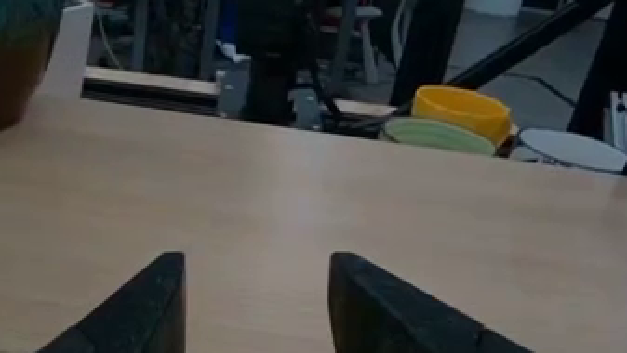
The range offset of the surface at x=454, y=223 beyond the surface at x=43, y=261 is 0.08 m.
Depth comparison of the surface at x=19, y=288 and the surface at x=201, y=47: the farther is the surface at x=201, y=47.
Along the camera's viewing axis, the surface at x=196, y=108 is 0.70 m out.
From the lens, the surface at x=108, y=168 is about 0.24 m away.
